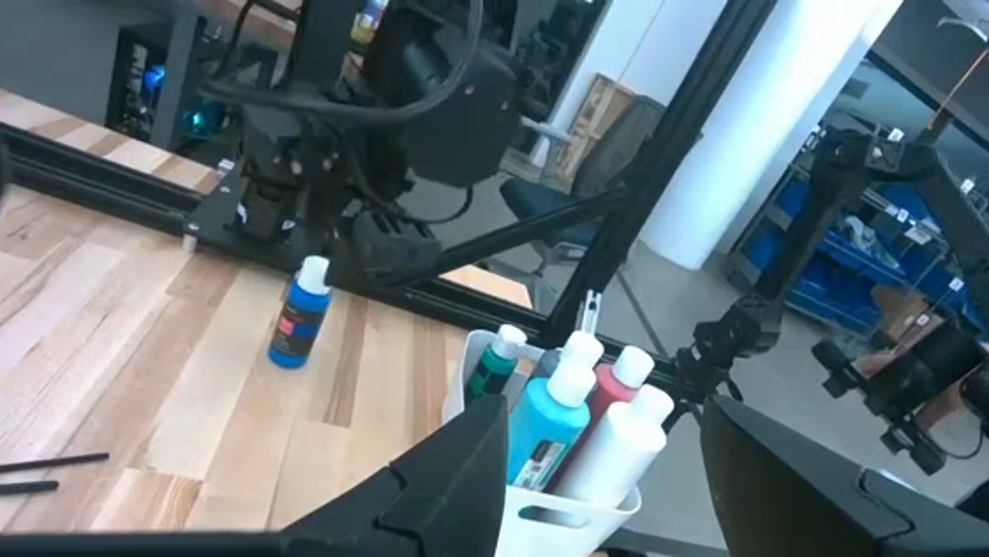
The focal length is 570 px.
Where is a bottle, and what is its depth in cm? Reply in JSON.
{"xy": [307, 297], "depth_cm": 46.7}
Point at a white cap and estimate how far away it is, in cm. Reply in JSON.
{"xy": [633, 367], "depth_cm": 44.9}
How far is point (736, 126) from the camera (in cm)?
375.5
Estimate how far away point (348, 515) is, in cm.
6.1
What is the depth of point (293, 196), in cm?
58.7
